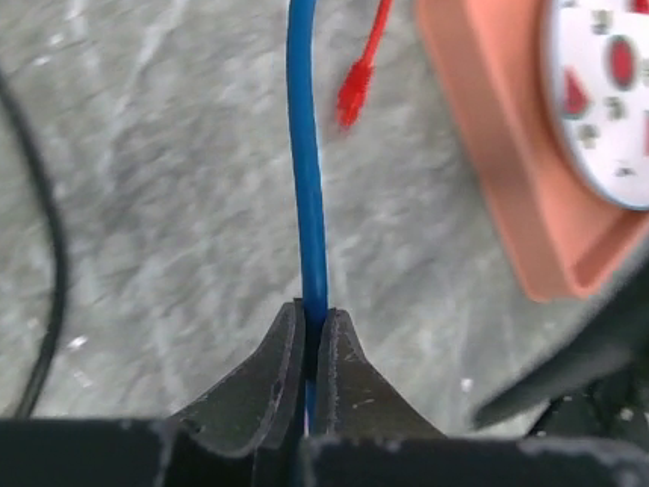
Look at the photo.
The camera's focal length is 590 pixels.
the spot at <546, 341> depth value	434 mm
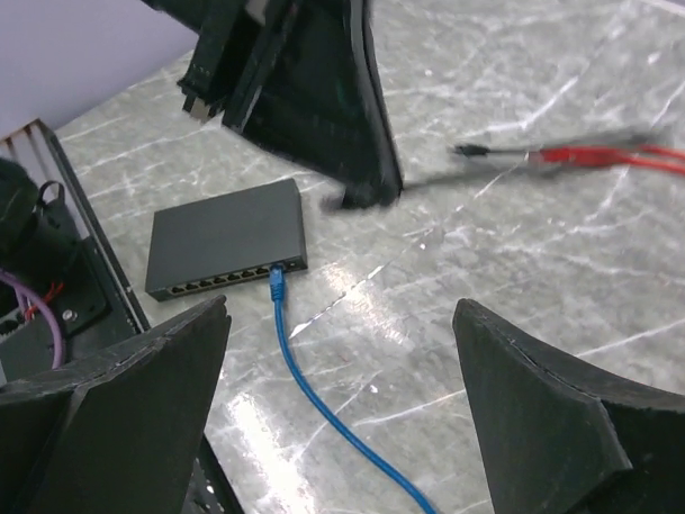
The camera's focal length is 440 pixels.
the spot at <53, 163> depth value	606 mm
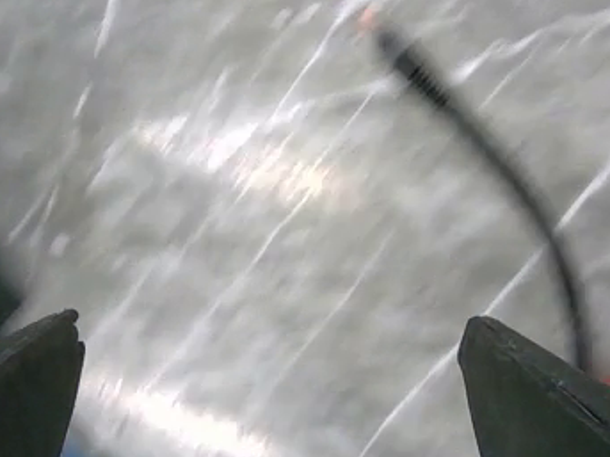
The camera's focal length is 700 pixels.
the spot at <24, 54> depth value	282 mm
